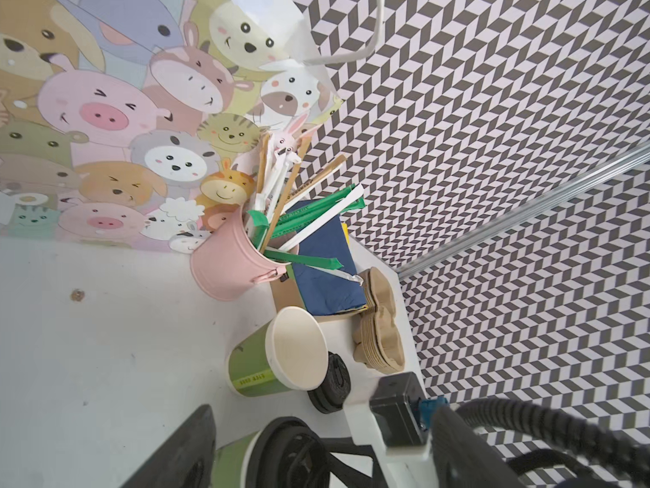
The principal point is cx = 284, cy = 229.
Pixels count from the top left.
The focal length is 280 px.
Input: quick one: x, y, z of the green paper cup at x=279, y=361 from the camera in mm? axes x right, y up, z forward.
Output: (-33, -108, 299)
